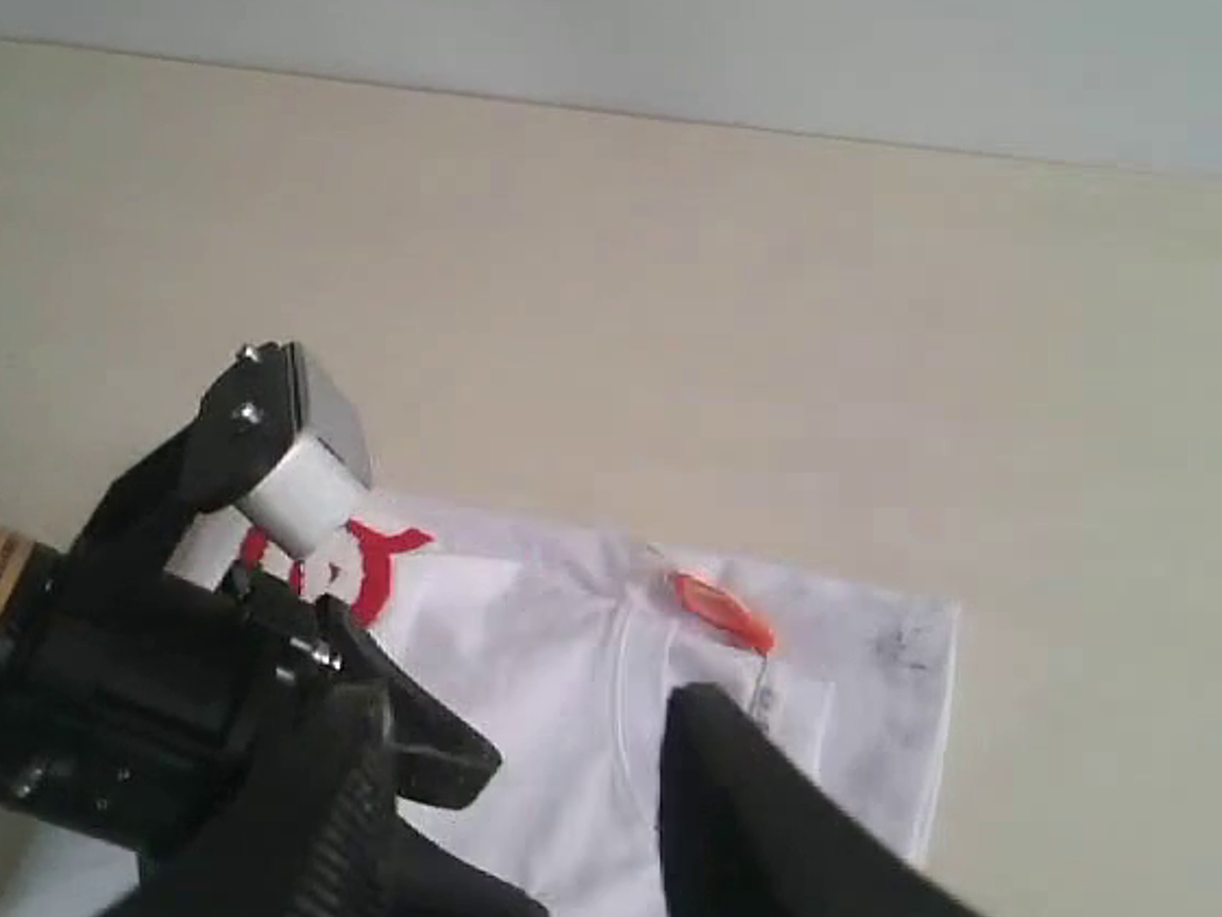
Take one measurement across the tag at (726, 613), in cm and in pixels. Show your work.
Real size: about 5.2 cm
Edges: (671, 578), (774, 643)
Apparent size = sqrt((774 - 671)^2 + (643 - 578)^2) = 122 px
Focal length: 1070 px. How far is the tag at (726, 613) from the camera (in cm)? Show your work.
Distance from the camera = focal length * real size / apparent size = 1070 * 5.2 / 122 = 45.6 cm
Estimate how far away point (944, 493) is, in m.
0.477
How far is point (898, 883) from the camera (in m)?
0.078
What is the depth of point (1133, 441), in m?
0.471
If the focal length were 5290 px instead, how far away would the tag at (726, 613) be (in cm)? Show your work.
Distance from the camera = focal length * real size / apparent size = 5290 * 5.2 / 122 = 225.5 cm
